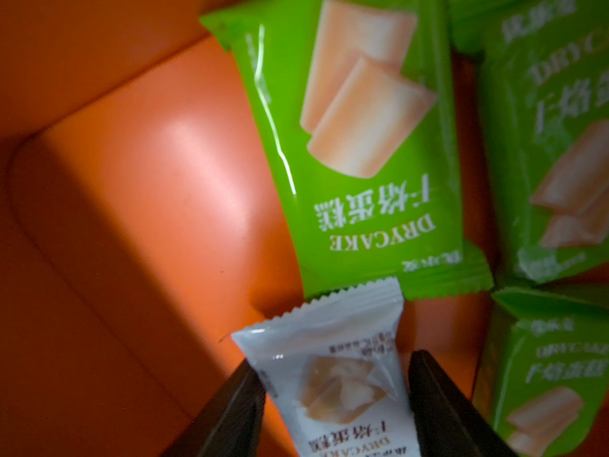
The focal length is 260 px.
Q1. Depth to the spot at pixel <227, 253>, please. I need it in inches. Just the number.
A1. 3.6

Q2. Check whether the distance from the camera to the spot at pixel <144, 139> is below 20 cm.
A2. yes

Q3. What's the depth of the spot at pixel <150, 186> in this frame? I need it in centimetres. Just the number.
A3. 8.5

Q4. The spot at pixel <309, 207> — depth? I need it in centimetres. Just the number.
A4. 7.0

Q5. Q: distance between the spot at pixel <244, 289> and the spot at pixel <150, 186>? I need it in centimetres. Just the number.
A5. 4.4

